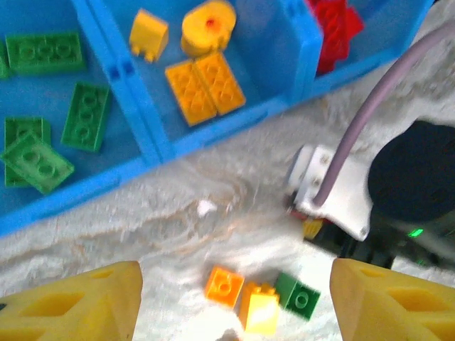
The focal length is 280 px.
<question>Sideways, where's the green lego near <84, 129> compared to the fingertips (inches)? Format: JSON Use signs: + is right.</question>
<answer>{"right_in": -5.8}</answer>
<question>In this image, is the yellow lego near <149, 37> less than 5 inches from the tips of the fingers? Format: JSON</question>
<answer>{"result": false}</answer>
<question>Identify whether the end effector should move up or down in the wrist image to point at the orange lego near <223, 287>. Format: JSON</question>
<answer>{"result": "down"}</answer>
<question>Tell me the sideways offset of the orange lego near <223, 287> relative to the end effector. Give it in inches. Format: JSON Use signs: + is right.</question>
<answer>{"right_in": -0.4}</answer>
